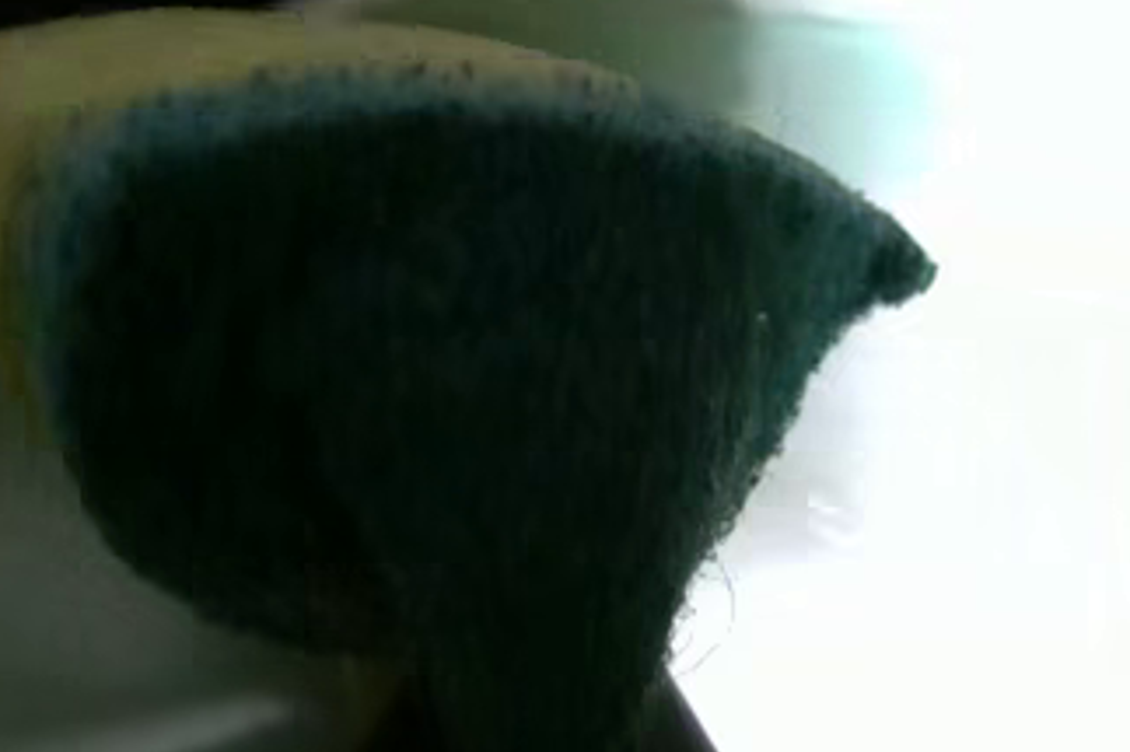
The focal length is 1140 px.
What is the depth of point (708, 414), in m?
0.078
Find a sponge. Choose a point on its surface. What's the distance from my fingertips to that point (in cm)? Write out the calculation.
Where the fingertips would meet: pixel (525, 701), depth ≈ 9.5 cm
Sponge: pixel (407, 302), depth ≈ 7.4 cm
Ahead = object depth - fingertip depth = 7.4 - 9.5 = -2.1 cm
Right of the fingertips ≈ -0.8 cm
Down from the fingertips ≈ -3.3 cm
Distance = √(ahead² + right² + down²) = √((-2.1)² + (-0.8)² + (-3.3)²) = 4.0 cm
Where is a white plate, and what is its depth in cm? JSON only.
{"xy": [1044, 736], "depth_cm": 13.2}
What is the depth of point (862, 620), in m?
0.120
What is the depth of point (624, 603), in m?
0.077
